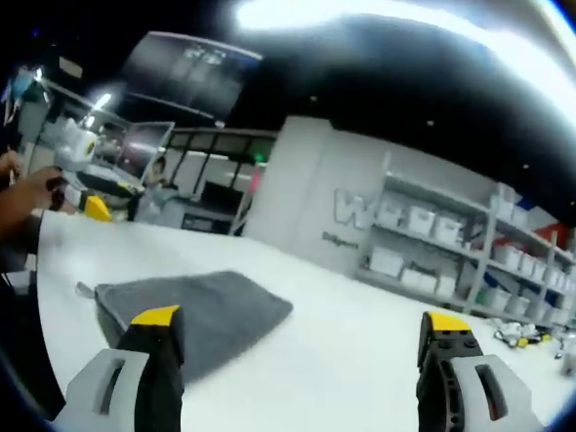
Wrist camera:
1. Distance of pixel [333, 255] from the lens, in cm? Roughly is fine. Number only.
301
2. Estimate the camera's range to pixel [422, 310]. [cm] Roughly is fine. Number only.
72
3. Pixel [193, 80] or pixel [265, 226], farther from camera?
pixel [265, 226]
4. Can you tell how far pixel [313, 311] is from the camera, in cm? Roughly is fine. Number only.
47
